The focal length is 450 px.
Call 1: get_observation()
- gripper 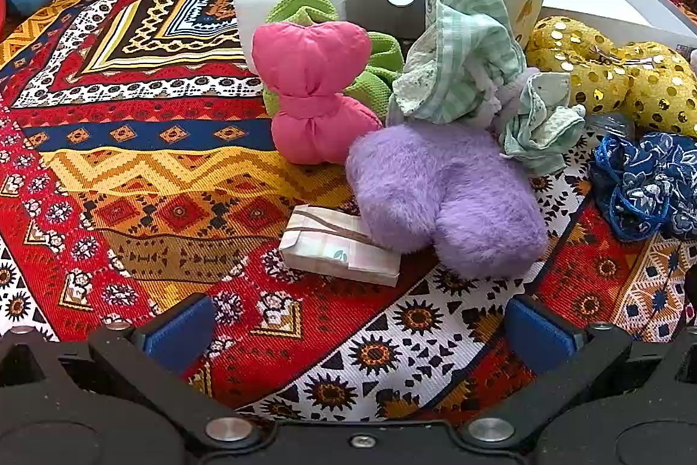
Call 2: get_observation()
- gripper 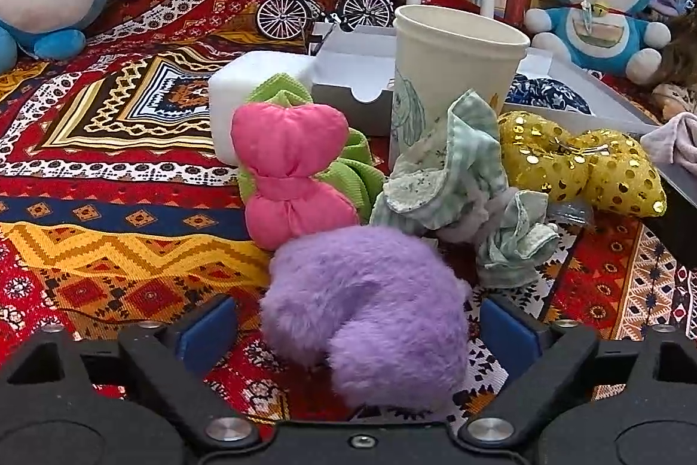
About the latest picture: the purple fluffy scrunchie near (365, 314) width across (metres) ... 0.068
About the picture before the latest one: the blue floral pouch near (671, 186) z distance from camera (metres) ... 0.163
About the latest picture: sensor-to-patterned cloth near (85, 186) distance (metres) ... 0.217
